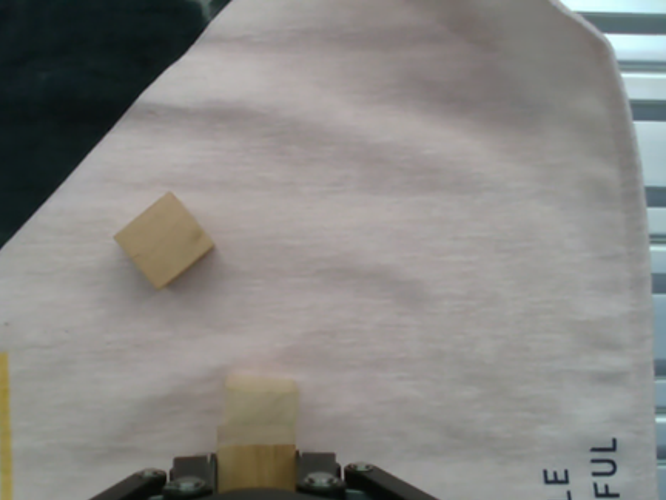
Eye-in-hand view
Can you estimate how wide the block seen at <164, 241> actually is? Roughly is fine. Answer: It measures about 3 cm.
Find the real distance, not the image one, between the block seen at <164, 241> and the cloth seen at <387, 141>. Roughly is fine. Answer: I'd say 11 cm.
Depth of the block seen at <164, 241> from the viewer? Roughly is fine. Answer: Maybe 28 cm.
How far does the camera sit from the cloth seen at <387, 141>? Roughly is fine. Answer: It's roughly 31 cm from the lens.
